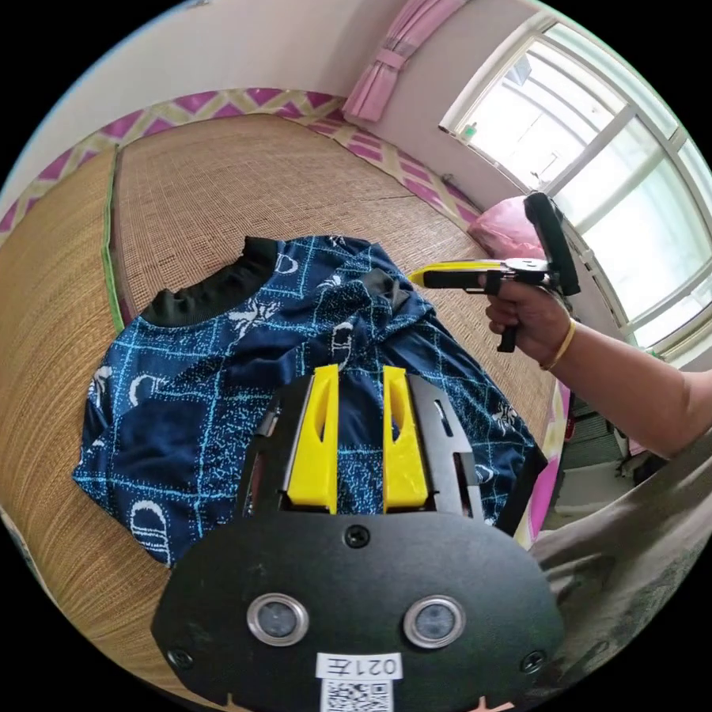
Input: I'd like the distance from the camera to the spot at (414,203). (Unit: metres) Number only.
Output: 0.613
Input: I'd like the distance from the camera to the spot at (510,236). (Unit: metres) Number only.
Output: 0.571
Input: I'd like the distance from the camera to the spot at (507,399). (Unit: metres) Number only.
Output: 0.390
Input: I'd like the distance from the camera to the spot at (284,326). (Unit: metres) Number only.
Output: 0.275
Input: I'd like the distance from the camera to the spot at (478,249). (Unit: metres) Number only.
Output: 0.627
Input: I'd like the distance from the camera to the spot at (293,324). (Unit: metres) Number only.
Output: 0.281
